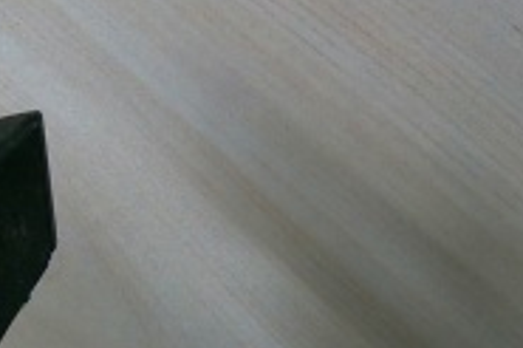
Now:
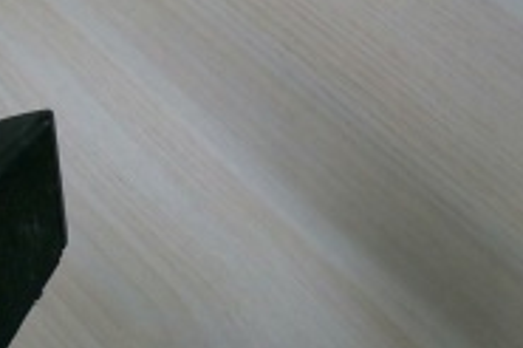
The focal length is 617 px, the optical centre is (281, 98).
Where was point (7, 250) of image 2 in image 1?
on the gripper
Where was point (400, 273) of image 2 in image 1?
[261, 120]
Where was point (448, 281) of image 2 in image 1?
[312, 127]
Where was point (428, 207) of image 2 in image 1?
[292, 48]
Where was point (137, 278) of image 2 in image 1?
out of view
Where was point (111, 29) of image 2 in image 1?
out of view
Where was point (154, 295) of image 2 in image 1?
out of view
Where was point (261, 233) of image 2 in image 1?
[113, 85]
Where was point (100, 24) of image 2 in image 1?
out of view
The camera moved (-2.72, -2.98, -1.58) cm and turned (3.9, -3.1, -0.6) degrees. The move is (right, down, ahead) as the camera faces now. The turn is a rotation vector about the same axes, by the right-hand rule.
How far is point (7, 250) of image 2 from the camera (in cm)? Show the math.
In image 1: it moves with the camera, so can't triangulate
Estimated depth ≈ 7.6 cm
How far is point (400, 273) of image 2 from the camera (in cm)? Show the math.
In image 1: (261, 120)
Lens distortion: small
Without the rotation = (261, 120) rotated by (-3.9, 3.1, 0.6) degrees = (294, 162)
Shift in y = 162 - 273 = -111 px
Pixels from centre = 162 - 98 = 64 px
Depth = (focal length * move down - pixels from centre * move ahead) / shift = (617 * (-2.98) - 64 * (-1.58)) / (-111) = (-1838.66 - (-101.12)) / (-111) = -1737.54 / (-111) = 15.7 cm
